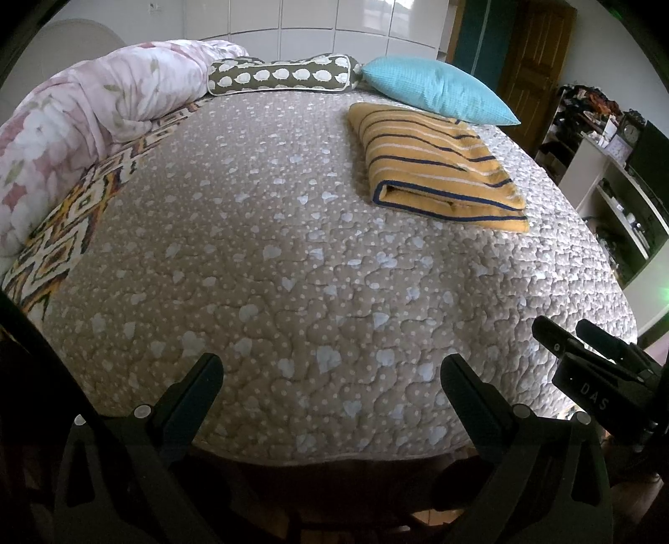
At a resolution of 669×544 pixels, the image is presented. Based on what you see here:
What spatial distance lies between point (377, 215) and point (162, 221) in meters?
0.225

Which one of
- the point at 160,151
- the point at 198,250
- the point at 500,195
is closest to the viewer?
the point at 198,250

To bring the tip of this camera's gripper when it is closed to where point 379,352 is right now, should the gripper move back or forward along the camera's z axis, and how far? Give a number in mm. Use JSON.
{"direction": "forward", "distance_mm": 36}

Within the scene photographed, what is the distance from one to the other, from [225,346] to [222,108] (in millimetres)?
565

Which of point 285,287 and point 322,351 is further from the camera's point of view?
point 285,287

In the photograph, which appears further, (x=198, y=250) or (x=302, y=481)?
(x=198, y=250)

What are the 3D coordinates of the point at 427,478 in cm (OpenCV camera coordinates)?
(6.1, 12.7, 12.2)

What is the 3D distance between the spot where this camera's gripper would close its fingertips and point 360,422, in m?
0.056

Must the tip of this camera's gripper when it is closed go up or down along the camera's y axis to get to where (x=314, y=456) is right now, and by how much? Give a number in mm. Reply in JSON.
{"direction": "down", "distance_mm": 70}

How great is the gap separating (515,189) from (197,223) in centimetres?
36.5

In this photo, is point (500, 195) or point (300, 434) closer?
point (300, 434)

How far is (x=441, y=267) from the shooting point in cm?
21.3

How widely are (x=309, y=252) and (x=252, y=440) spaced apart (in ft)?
0.487

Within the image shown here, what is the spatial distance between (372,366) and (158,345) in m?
0.151

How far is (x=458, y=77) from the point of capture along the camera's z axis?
1.435 feet

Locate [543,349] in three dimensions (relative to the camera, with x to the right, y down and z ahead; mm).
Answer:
(198, 63, 176)

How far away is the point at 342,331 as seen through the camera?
0.173 m

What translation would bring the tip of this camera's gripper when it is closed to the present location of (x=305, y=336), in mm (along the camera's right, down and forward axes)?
(-18, 1, 38)

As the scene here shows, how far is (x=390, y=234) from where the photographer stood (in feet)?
0.761

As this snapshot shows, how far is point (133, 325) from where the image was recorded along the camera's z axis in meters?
0.152

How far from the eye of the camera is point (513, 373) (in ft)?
0.545

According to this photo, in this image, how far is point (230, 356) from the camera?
0.155 metres

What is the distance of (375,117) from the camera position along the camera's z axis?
0.291m

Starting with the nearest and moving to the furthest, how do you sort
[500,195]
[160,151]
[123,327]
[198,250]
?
[123,327], [198,250], [500,195], [160,151]

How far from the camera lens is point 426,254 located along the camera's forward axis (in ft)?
0.724

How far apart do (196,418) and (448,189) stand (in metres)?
0.271

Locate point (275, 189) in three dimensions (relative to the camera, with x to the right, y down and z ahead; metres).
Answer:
(-0.062, -0.101, 0.265)
